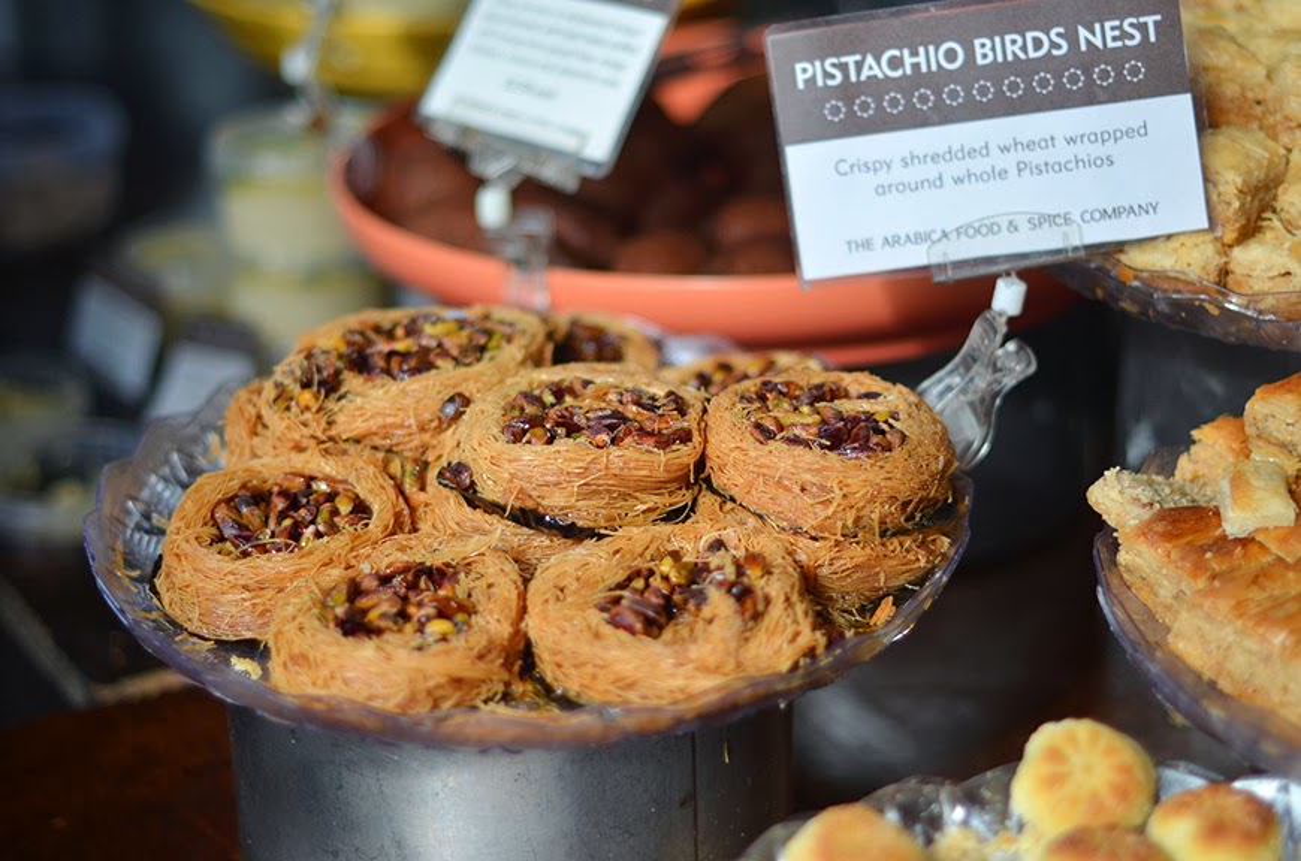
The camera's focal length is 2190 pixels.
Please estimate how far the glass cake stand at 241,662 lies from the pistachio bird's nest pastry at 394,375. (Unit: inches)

approx 5.2in

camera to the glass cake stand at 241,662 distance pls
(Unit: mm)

I'd say 644mm.

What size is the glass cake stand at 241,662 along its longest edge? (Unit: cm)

I'd say 24.2cm.

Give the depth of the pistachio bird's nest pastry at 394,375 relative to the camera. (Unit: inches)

The depth is 29.1in.

